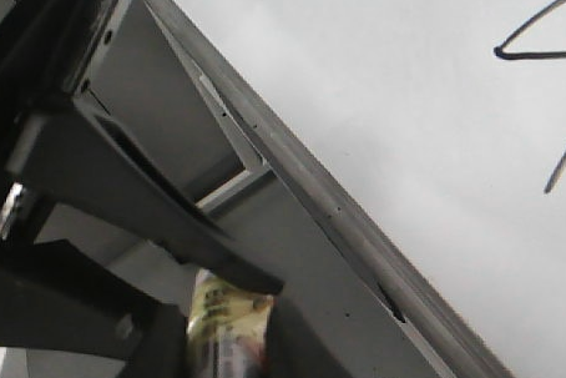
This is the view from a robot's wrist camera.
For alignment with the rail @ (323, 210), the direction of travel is right.
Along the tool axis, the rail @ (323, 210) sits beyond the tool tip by 20 cm.
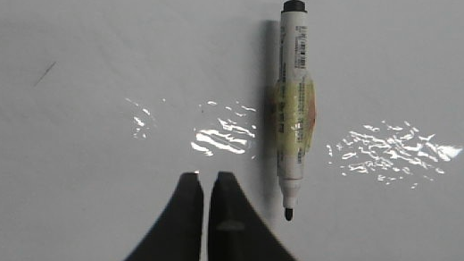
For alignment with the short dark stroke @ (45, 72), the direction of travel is left.
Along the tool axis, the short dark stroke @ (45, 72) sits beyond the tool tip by 14 cm.
